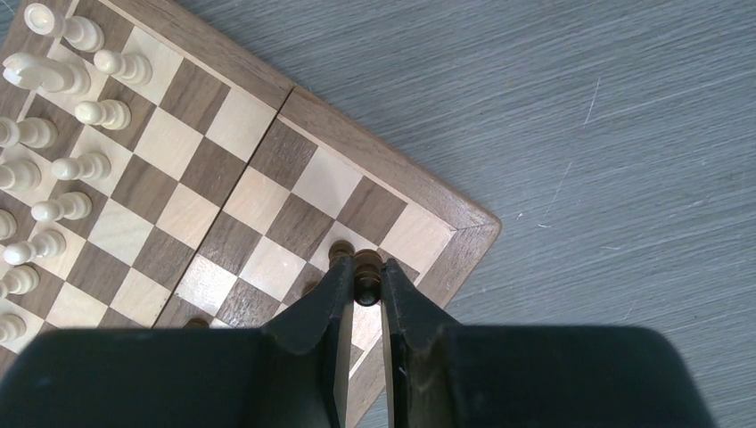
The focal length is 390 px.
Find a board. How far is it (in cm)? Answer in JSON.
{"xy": [253, 178], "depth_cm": 21.8}
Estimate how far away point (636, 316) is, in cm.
26.1
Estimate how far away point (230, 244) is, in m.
0.23
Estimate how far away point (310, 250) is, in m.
0.23
